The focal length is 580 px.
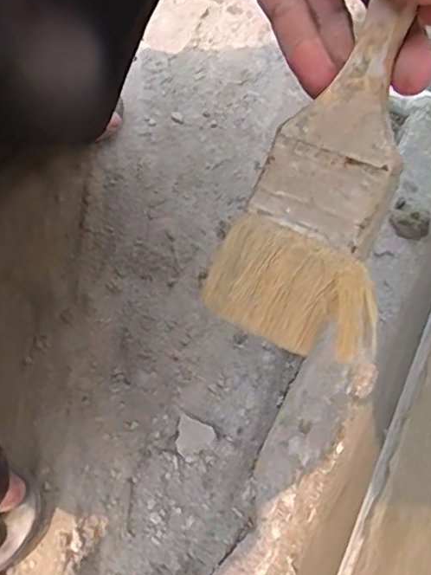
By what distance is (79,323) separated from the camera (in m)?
0.544

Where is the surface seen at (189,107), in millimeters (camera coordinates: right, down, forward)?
(-30, -207, 654)

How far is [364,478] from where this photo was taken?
0.391 metres

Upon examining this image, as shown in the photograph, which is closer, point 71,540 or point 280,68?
point 71,540

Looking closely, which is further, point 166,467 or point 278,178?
point 166,467

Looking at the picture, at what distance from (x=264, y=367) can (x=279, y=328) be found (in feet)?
1.072

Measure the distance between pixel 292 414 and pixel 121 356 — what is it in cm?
16.7

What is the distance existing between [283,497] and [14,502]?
0.677 ft

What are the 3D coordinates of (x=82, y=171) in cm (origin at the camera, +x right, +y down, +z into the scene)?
(-14.1, -12.3, 60.8)

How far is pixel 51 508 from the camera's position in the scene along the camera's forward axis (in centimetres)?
47.9

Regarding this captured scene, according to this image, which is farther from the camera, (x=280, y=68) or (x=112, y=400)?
(x=280, y=68)

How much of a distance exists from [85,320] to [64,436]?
0.105m

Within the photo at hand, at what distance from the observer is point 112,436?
50.7cm

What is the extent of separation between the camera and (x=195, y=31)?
2.300ft

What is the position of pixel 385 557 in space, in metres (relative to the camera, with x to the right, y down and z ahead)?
(0.066, 0.105, 0.235)

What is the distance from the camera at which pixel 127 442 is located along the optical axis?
1.657 ft

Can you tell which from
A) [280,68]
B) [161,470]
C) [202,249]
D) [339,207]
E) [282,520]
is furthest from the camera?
[280,68]

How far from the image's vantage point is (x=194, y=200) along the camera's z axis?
605 mm

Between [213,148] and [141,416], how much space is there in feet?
0.980

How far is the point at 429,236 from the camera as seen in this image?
515mm

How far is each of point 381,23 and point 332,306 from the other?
0.345 feet

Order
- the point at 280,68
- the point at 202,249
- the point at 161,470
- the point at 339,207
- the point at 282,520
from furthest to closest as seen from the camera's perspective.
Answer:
1. the point at 280,68
2. the point at 202,249
3. the point at 161,470
4. the point at 282,520
5. the point at 339,207

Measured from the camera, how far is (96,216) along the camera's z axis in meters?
0.586
